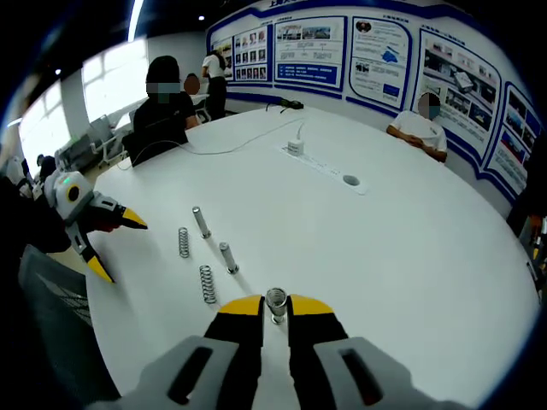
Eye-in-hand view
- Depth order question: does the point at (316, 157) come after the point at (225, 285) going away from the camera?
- Yes.
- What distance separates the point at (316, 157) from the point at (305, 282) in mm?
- Roughly 345 mm in a straight line.
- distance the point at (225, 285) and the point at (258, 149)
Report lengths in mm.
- The distance is about 386 mm.
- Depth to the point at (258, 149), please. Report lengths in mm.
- 488 mm from the camera.
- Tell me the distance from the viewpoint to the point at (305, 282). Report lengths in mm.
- Estimated at 220 mm.
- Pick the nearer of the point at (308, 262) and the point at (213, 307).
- The point at (213, 307) is in front.
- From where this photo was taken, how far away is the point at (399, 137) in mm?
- Approximately 1152 mm.
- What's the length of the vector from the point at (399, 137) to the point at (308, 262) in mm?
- Somewhere around 1505 mm.
